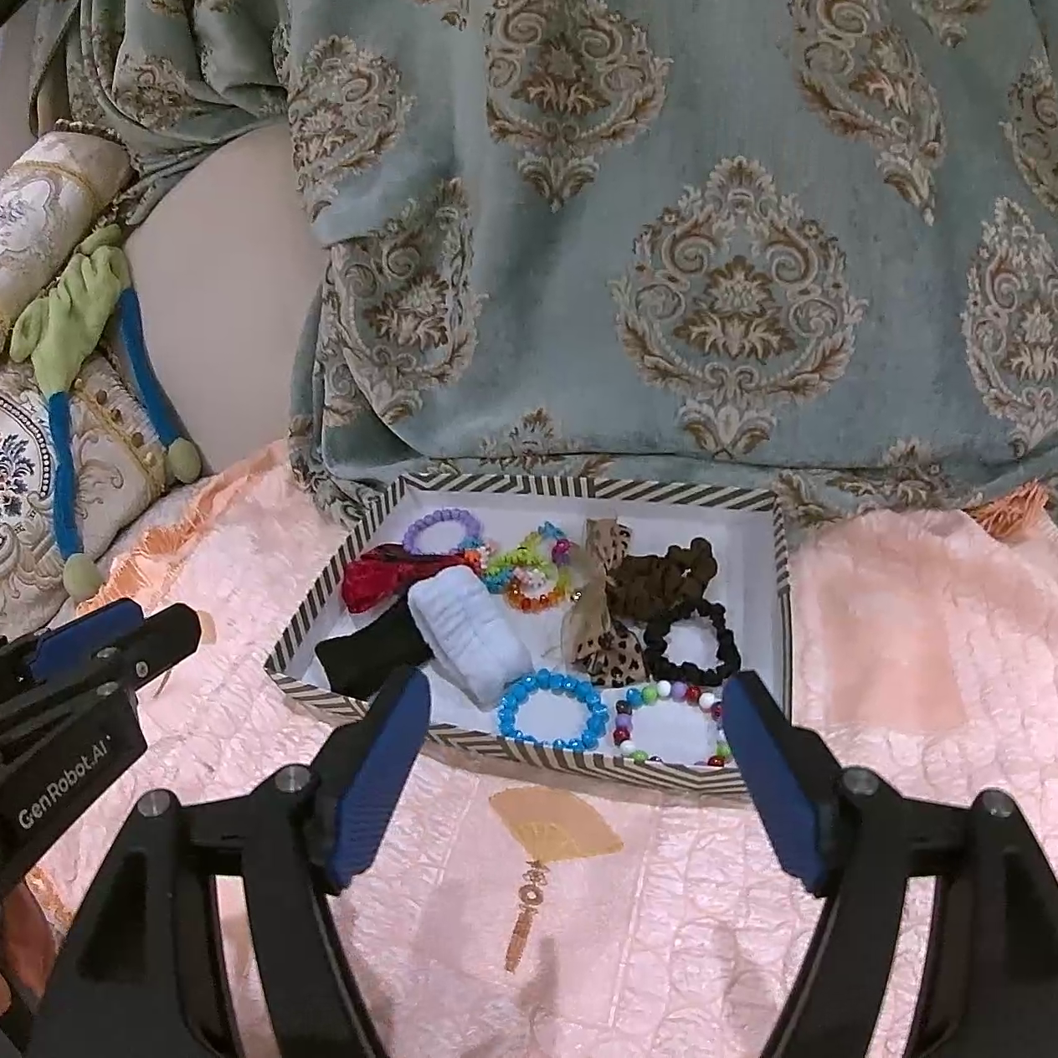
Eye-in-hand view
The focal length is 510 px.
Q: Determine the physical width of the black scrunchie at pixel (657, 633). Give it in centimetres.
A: 5.7 centimetres
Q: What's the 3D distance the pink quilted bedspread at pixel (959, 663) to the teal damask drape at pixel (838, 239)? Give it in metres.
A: 0.336 metres
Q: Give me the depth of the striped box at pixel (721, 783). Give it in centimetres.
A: 22.8 centimetres
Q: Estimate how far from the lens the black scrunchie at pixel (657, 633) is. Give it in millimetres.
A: 319 millimetres
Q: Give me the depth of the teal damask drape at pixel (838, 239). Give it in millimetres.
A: 322 millimetres
